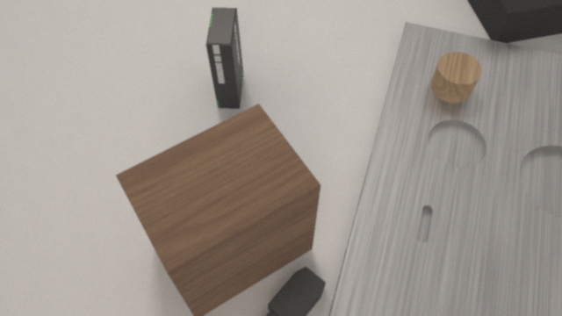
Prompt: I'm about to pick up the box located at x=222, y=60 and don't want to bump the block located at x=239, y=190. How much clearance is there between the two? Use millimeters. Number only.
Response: 54

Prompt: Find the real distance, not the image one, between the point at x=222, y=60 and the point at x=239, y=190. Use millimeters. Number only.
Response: 102

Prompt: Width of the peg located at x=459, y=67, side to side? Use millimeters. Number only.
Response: 26

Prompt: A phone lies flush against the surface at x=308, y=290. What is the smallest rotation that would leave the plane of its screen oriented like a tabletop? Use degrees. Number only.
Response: 0

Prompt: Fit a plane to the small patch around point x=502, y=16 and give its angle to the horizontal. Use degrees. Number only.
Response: 90

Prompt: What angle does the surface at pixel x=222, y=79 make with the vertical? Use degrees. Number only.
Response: 0

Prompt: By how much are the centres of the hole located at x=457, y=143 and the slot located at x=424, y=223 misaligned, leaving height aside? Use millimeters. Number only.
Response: 57

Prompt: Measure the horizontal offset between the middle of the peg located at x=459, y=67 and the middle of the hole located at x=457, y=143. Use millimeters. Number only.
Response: 42

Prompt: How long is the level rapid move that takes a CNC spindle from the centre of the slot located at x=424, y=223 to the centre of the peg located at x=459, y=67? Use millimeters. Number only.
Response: 98

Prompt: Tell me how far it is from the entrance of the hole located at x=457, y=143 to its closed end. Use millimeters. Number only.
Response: 4

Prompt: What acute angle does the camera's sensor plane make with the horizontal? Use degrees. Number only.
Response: 31

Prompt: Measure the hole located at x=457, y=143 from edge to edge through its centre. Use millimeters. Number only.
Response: 34

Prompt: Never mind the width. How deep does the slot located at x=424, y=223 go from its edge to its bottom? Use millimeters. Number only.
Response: 4

